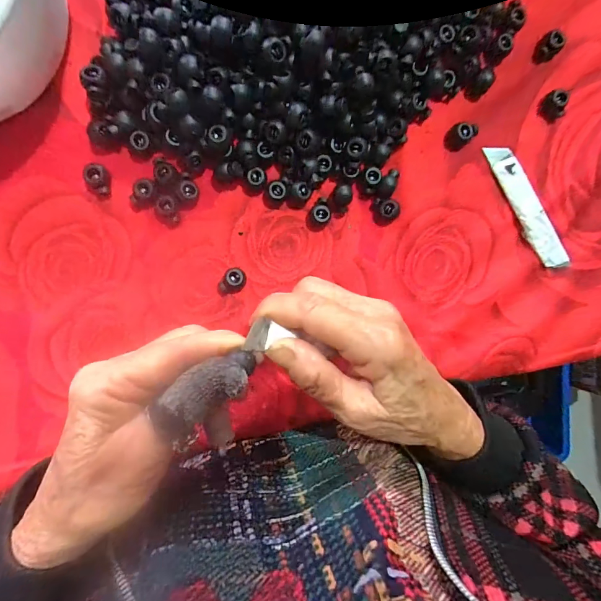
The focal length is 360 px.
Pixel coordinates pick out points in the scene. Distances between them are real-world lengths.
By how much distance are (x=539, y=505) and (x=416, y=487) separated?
0.295 feet

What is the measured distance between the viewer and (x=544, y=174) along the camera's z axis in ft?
0.880

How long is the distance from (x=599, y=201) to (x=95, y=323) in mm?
379

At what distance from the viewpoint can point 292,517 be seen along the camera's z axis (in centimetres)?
20.6

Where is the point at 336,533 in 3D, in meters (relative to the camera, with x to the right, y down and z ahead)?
(0.019, 0.120, 0.185)

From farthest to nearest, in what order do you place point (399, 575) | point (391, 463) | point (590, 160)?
point (590, 160) > point (391, 463) > point (399, 575)

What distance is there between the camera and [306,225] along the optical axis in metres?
0.262

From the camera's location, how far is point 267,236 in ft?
0.849

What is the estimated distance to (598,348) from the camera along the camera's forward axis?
28.3 centimetres

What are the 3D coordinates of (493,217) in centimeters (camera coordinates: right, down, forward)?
(14.2, -6.1, 26.5)

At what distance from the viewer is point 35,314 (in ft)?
0.792

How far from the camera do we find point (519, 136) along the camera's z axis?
0.267 metres

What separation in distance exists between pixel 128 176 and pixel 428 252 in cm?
21.6

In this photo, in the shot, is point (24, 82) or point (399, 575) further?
point (24, 82)

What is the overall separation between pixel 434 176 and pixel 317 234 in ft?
0.305

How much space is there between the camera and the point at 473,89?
0.827 feet

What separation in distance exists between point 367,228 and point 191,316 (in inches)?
5.60

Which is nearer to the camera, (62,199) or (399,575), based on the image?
(399,575)

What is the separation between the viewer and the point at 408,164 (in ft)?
0.850

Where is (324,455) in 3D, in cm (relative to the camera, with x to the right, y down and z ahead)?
(1.7, 10.5, 24.6)

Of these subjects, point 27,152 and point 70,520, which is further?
point 27,152

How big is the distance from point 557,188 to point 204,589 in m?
0.331

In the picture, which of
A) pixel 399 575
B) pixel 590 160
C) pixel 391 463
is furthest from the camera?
pixel 590 160
